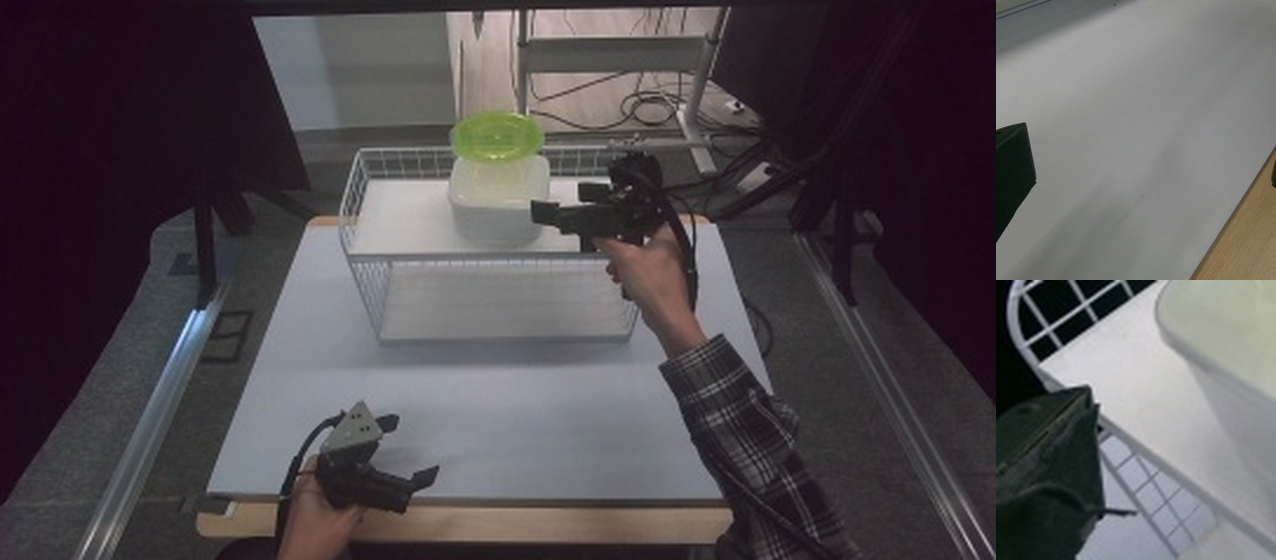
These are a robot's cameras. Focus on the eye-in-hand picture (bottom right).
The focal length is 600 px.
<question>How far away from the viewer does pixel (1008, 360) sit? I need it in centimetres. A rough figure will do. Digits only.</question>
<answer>121</answer>
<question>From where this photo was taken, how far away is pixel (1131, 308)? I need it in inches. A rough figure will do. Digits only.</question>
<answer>14</answer>
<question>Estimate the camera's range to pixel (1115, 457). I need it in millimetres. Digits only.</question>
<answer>599</answer>
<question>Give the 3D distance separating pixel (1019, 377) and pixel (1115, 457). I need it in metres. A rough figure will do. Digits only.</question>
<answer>0.67</answer>
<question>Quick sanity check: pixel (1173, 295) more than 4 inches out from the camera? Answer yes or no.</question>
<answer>Yes</answer>
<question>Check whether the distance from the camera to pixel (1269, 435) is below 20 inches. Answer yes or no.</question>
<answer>Yes</answer>
